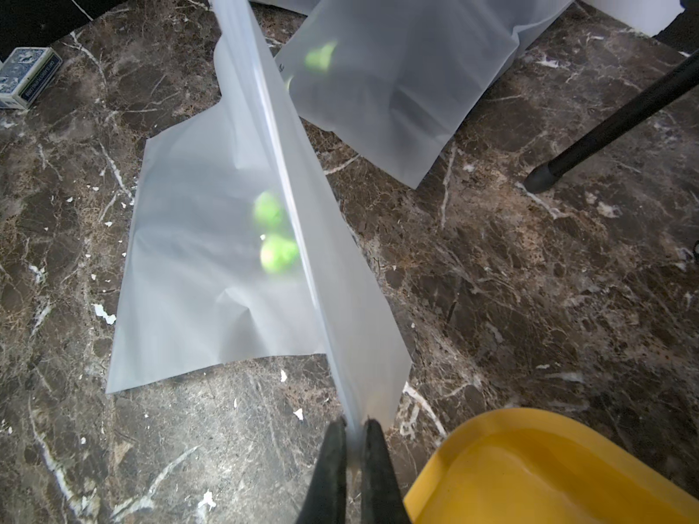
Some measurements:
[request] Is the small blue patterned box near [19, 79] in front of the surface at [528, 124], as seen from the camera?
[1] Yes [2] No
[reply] 2
